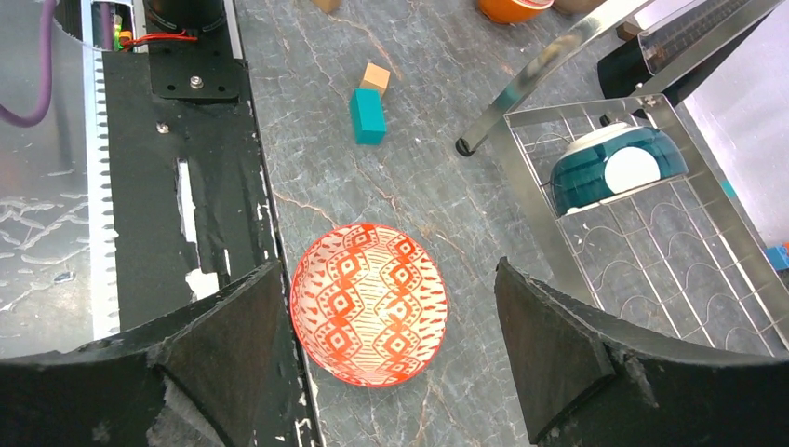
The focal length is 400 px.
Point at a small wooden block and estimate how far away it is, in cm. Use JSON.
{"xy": [376, 74], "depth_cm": 41.3}
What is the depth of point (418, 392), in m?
0.33
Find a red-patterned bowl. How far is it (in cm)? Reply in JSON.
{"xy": [368, 293], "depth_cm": 33.6}
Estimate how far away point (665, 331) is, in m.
0.46
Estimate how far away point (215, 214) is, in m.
0.32
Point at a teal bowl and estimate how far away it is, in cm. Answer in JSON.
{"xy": [622, 157], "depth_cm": 33.2}
